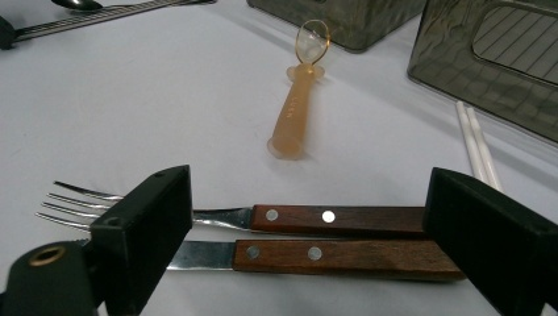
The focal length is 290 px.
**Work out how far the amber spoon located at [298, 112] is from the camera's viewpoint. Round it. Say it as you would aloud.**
Seventeen centimetres.

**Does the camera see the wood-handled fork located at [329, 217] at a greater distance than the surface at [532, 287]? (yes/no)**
Yes.

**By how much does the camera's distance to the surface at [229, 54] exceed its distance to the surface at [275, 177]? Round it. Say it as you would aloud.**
Eight centimetres.

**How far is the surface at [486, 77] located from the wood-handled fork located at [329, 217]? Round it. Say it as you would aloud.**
Thirteen centimetres.

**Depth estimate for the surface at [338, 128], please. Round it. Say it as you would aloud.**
Eighteen centimetres.

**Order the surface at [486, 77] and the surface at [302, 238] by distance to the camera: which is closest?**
The surface at [302, 238].

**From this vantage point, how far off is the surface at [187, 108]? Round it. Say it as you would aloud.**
Twenty centimetres.

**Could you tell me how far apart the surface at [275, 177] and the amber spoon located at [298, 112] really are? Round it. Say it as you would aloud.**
Four centimetres.

